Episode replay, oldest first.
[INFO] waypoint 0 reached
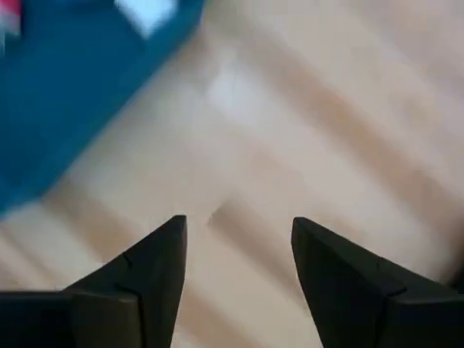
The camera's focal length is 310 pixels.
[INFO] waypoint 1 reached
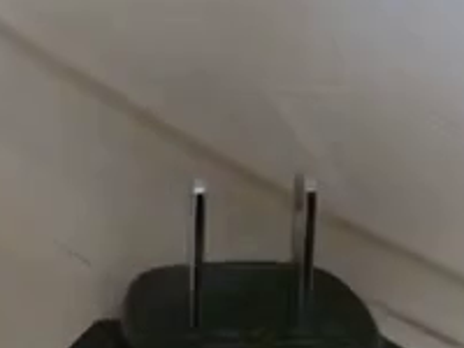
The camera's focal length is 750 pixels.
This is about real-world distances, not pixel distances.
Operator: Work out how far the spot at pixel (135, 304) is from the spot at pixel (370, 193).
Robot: 3.5 cm.
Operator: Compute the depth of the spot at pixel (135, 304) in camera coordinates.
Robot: 9.3 cm.
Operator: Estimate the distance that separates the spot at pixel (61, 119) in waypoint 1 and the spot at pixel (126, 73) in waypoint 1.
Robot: 1.0 cm.
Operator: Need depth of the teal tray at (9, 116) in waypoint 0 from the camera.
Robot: 27.0 cm.
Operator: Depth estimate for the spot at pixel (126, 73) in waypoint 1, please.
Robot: 9.7 cm.
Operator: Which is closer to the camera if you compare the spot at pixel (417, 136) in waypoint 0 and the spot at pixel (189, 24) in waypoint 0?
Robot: The spot at pixel (189, 24) in waypoint 0.
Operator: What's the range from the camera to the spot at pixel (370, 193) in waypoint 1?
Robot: 10.3 cm.
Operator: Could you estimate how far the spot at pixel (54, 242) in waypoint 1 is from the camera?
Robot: 10.1 cm.
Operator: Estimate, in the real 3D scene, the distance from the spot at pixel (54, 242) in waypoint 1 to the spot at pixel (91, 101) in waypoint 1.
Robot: 2.0 cm.
